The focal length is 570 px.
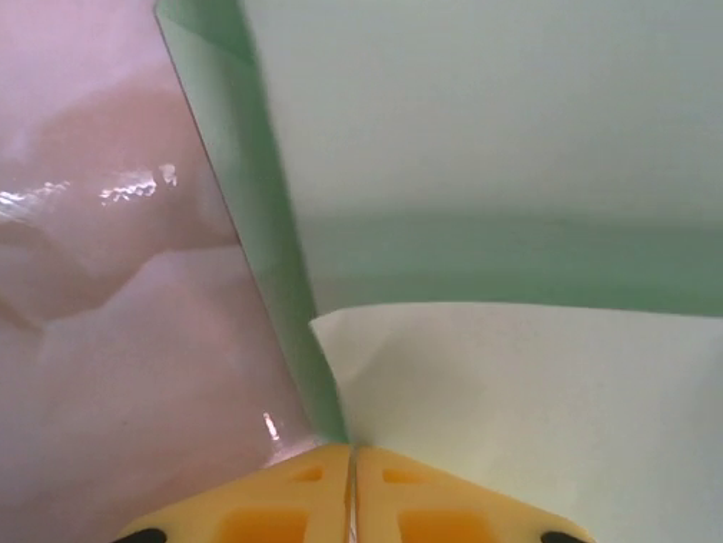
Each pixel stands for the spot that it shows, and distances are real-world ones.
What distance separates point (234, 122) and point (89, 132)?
0.073 ft

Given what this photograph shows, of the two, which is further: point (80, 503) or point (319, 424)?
point (319, 424)

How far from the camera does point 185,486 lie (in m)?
0.09

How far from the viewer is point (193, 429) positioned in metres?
0.09

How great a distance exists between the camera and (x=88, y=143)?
0.07 m

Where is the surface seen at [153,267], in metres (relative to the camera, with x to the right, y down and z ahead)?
(-0.031, -0.001, 0.083)

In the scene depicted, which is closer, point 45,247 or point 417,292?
point 45,247

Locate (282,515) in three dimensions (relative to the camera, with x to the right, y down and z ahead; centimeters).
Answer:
(-1.0, 3.1, 7.1)

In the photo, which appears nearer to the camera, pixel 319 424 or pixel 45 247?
pixel 45 247

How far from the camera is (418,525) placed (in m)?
0.07

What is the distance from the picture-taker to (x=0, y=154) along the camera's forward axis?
0.223ft

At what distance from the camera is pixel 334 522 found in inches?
2.61

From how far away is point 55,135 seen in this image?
72 mm

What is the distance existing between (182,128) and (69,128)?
0.052ft

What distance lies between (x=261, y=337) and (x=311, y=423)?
0.02 meters

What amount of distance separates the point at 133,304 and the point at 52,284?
0.45 inches

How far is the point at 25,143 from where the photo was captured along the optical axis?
0.07m

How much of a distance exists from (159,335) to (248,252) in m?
0.02

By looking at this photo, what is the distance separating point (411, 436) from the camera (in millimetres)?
97

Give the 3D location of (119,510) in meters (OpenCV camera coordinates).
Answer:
(-0.036, 0.036, 0.083)
